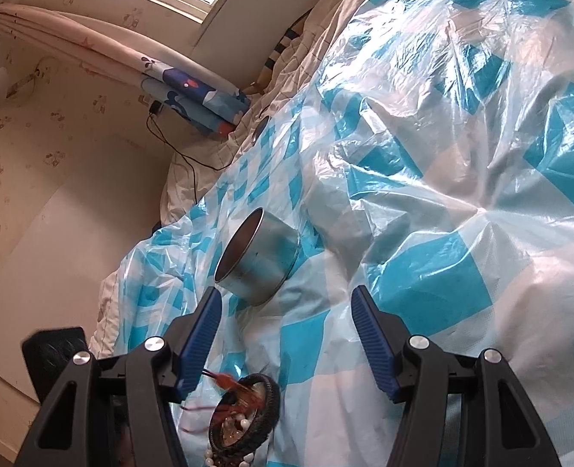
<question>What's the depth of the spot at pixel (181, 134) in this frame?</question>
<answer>110.5 centimetres</answer>
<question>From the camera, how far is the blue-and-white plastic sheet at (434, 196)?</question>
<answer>14.0 centimetres</answer>
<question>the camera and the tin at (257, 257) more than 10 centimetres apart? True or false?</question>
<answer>True</answer>
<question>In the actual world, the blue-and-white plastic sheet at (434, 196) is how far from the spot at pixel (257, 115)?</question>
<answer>83.9 centimetres</answer>
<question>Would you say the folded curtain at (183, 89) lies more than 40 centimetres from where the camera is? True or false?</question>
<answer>True</answer>
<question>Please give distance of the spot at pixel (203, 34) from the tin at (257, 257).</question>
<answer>111.6 centimetres</answer>
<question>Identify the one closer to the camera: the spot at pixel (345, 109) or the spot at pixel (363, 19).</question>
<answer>The spot at pixel (345, 109)</answer>
